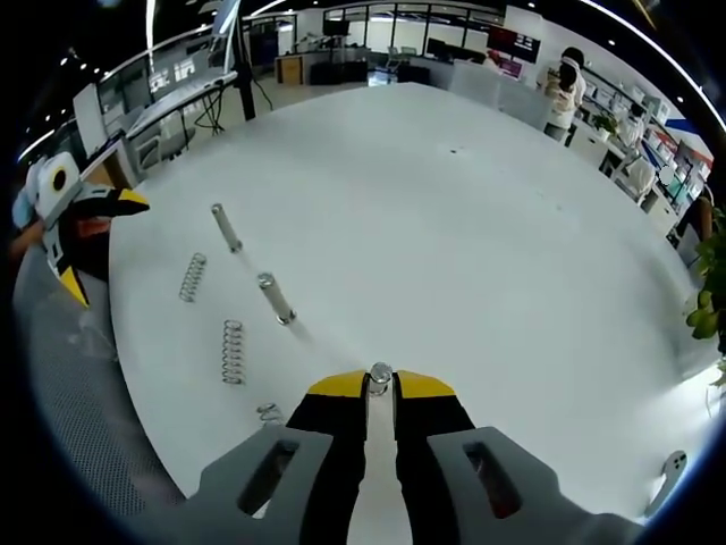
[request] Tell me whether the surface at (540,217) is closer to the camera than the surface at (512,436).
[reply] No.
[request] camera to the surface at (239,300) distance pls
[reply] It's about 0.194 m away.
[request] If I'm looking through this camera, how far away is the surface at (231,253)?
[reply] That's 0.225 m.
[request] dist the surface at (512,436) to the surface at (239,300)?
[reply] 0.262 m or so.
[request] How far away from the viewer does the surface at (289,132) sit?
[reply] It's 0.419 m away.
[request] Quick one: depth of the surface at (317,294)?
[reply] Roughly 0.204 m.
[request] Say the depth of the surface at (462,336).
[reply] Maybe 0.186 m.
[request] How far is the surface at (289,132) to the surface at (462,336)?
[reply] roughly 0.477 m
